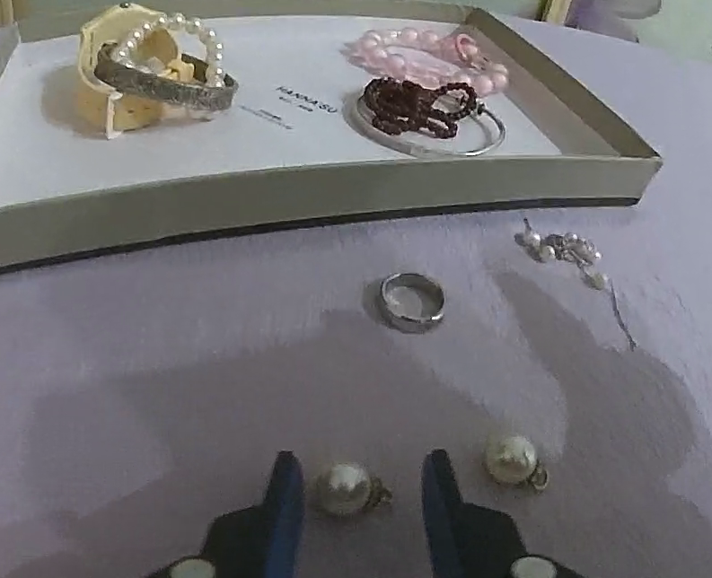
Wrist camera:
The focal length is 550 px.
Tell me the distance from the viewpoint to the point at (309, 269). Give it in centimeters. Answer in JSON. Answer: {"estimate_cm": 17.6}
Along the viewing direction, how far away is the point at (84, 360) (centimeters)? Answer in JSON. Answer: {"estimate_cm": 14.0}
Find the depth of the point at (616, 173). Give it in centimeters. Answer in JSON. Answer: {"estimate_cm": 21.8}
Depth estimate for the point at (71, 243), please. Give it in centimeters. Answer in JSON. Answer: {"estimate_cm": 15.8}
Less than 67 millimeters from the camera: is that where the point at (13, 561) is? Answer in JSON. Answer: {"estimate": false}
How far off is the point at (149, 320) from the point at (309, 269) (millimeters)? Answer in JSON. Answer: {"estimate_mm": 53}
